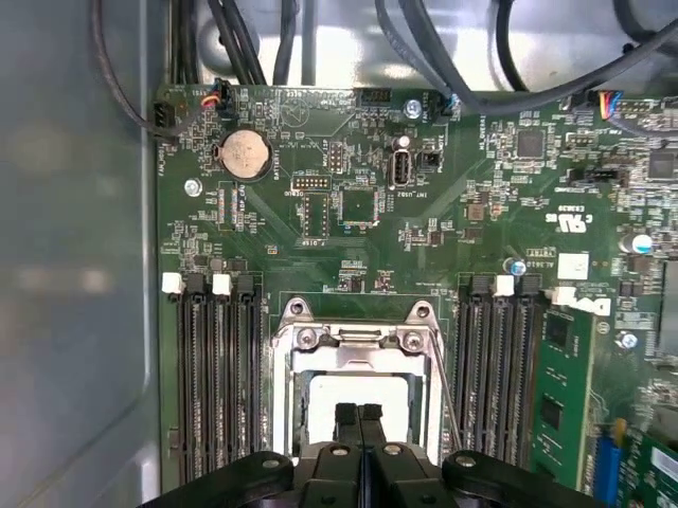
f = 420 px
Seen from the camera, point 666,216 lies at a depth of 7 in.
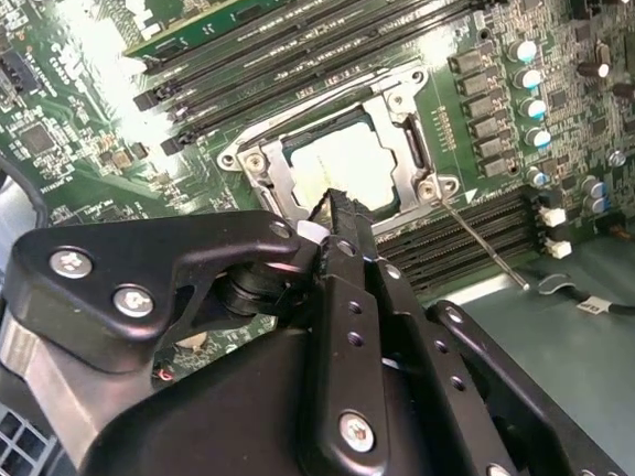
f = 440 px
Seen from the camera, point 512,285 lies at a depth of 9 in.
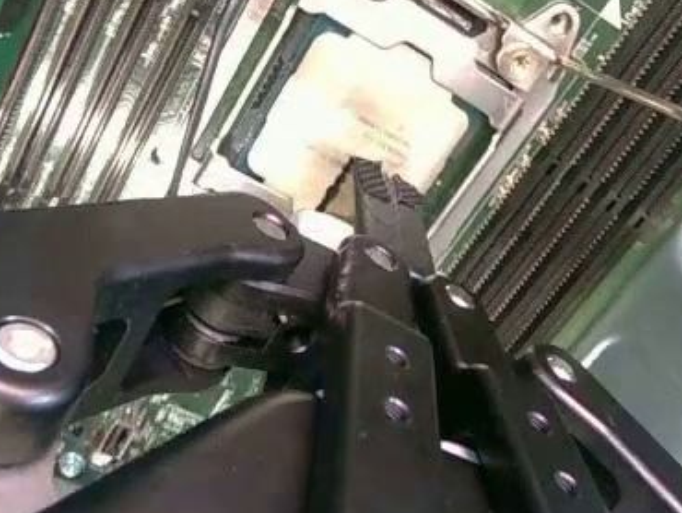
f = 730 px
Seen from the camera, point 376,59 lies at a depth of 7 in.
